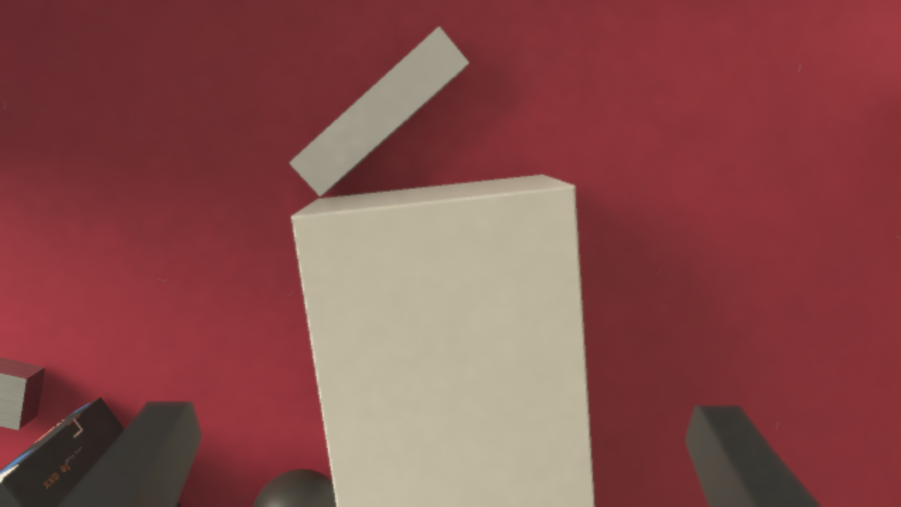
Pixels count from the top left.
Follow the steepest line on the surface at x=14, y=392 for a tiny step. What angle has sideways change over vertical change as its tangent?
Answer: 90 deg
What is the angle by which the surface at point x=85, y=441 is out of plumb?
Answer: 0 deg
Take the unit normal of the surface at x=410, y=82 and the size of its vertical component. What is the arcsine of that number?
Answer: 90 deg
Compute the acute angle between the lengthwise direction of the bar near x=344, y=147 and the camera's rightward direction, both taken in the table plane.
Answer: 41 deg
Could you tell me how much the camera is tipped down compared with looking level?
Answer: 78 deg
